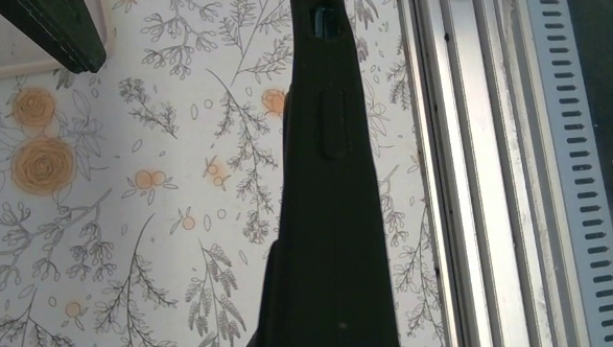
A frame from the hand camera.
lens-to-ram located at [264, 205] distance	Ram not found
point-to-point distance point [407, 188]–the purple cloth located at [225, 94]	Not in frame
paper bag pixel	No paper bag in this image
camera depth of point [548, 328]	0.333 meters
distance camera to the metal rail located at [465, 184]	0.344 meters
